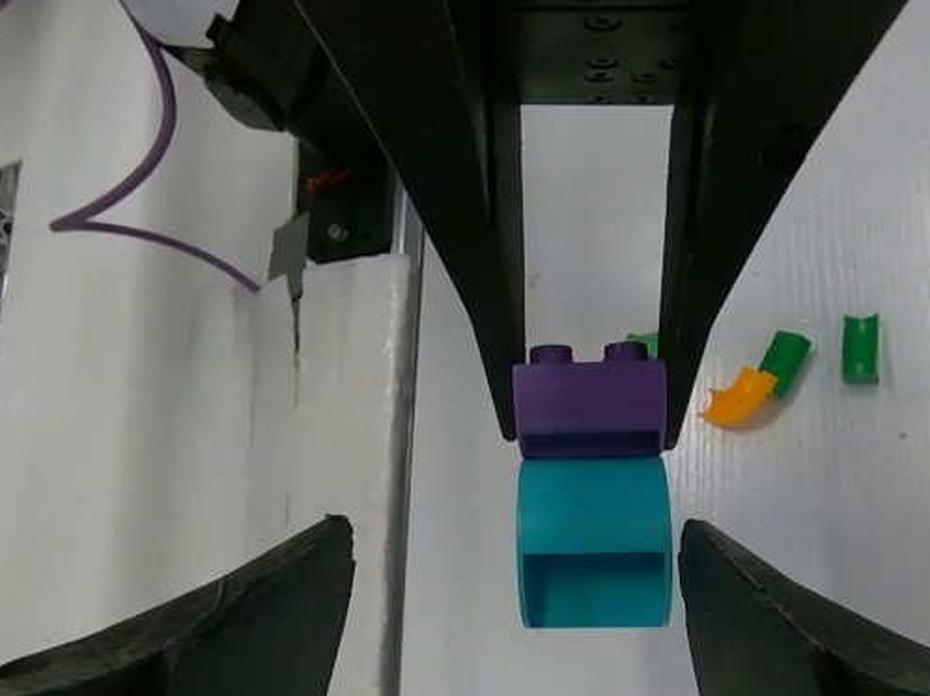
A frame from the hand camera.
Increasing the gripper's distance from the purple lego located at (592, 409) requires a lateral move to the left.
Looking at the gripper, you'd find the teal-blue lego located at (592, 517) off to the right in this shot.
